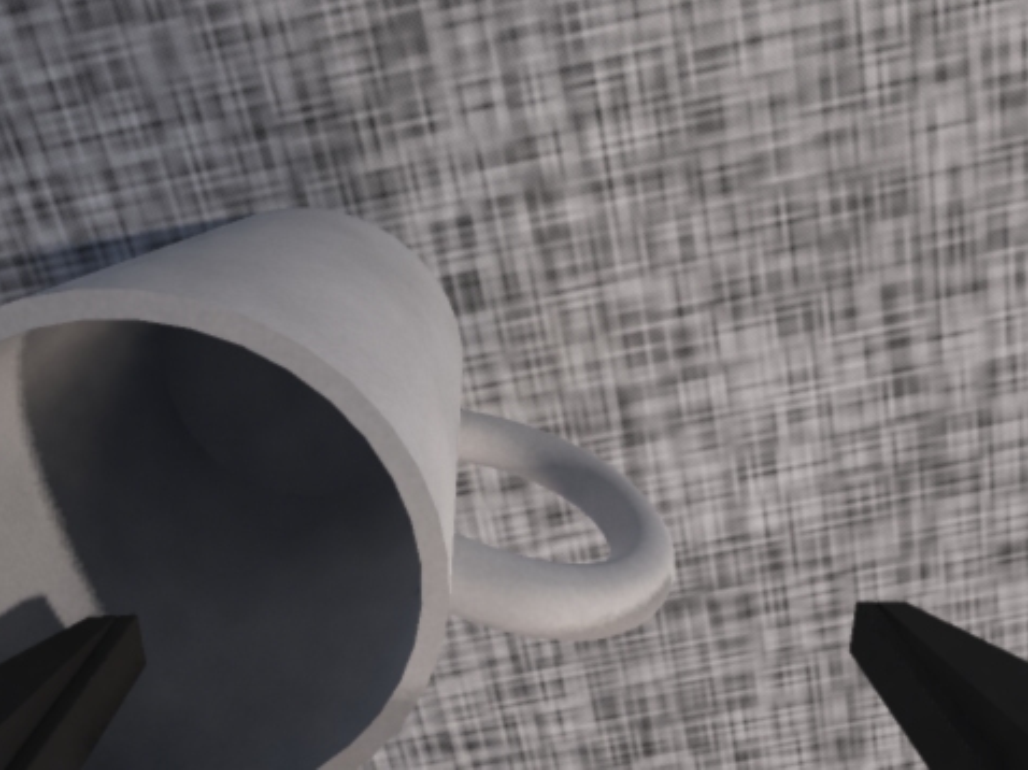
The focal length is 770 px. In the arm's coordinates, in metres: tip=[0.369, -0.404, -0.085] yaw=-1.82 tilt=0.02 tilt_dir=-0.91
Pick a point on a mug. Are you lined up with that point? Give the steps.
Mug: pixel (254, 493)
Where the gripper would land: (497, 627)
Gap right in the image ≈ -0.051 m
Gap up in the image ≈ -0.012 m (measured parallel to the ground, though from here the point appears above the landing spot)
Image right, in the arm's axes = (cos(yaw), sin(yaw)) = (cos(-1.82), sin(-1.82)) = (-0.247, -0.969)
Image up, in the arm's axes = (-sin(yaw), cos(yaw)) = (0.969, -0.247)
Move = gap right × image right + gap up × image up = -0.051 × (-0.247, -0.969) + (-0.012) × (0.969, -0.247) = (0.001, 0.052) m
New position = tip + move = (0.369, -0.404) + (0.001, 0.052) = (0.370, -0.352) m
Length of the move = √(0.001² + 0.052²) = 0.052 m
Lined up (within 0.02 m)? 0.052 ≥ 0.02, so no
